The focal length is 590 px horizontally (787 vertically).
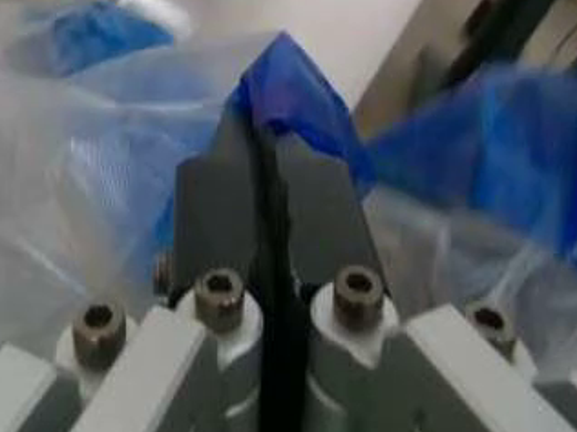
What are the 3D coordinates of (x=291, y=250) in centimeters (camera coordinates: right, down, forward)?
(0.0, 0.4, 10.0)

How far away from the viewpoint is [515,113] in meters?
0.232

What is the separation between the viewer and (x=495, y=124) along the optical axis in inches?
9.20

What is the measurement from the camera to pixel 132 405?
0.230 feet

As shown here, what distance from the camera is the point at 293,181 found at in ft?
0.377

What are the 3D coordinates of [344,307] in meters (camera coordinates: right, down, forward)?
(0.008, 0.010, 0.090)

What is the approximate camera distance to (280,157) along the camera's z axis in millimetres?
120

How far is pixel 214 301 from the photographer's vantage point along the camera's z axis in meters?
0.089

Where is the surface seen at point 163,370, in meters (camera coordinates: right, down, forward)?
(-0.016, 0.014, 0.074)

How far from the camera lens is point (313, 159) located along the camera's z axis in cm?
12.1

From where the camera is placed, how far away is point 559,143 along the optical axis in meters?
0.222

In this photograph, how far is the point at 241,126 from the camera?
5.21 inches
